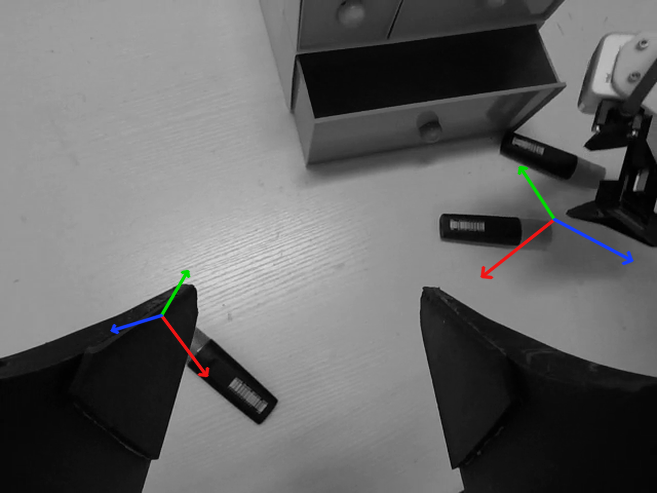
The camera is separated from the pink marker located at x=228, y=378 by 0.309 metres.
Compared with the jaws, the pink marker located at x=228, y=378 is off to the left.
